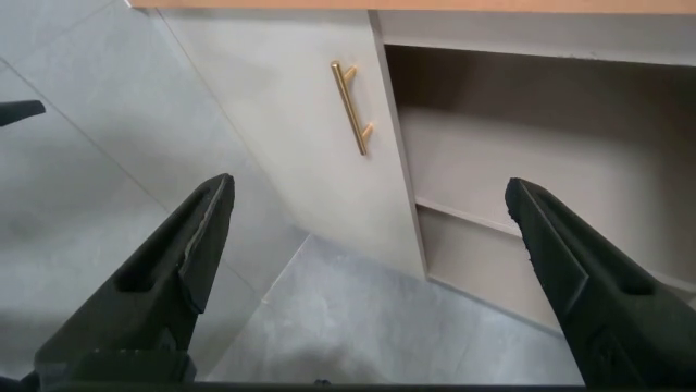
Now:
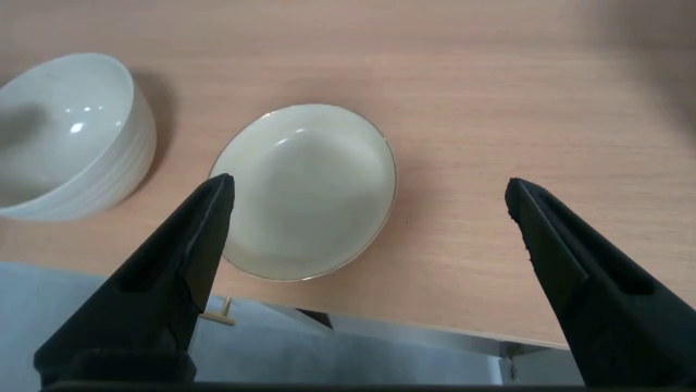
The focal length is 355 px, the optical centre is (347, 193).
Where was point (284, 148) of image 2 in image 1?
out of view
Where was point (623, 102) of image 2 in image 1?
out of view
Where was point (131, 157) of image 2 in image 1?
out of view
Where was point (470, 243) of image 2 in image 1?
out of view
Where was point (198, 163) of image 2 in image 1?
out of view
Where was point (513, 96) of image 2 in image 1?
out of view
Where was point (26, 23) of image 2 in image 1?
out of view
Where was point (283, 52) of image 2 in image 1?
out of view
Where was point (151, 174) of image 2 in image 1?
out of view
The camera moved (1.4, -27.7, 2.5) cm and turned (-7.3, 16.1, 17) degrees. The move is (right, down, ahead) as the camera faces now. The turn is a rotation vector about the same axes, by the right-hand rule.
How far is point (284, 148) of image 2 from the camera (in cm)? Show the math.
In image 1: out of view, so can't triangulate
Estimated depth ≈ 28.2 cm
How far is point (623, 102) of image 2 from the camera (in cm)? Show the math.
In image 1: out of view, so can't triangulate
Estimated depth ≈ 26.3 cm
